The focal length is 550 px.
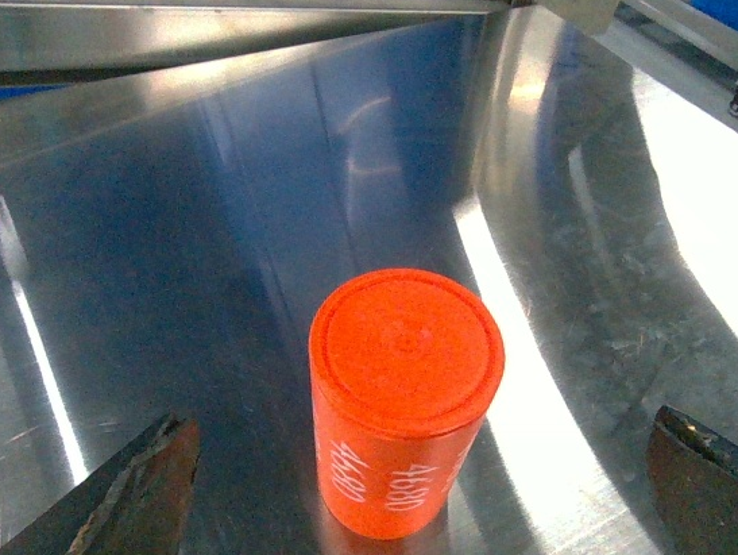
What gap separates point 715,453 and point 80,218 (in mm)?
316

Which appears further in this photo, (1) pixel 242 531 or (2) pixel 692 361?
(2) pixel 692 361

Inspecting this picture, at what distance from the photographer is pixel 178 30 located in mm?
411

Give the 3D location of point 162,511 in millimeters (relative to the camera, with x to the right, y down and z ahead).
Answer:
(-33, 37, 84)

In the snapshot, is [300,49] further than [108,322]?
Yes

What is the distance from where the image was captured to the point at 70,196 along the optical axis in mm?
317

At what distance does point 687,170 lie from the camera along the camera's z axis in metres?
0.343

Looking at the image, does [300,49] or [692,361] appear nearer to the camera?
[692,361]

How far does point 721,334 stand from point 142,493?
265 mm

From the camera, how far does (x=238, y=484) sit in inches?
7.72

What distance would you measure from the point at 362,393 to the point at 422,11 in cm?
46.2

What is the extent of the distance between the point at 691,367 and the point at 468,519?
0.129 meters

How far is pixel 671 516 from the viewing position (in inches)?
3.64

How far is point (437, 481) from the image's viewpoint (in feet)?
0.483

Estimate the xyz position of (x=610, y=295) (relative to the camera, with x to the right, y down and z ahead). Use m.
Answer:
(0.120, 0.009, 0.268)

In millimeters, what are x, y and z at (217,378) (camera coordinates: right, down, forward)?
(-65, 44, 231)

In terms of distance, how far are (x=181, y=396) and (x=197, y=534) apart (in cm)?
5.9

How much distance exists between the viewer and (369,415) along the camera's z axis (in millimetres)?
122

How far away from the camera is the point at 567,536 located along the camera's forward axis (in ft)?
0.610

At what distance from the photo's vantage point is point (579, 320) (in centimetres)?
25.6

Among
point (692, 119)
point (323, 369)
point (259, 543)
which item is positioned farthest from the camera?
point (692, 119)

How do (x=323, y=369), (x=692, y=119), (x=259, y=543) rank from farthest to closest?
(x=692, y=119), (x=259, y=543), (x=323, y=369)

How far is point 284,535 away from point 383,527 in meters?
0.041
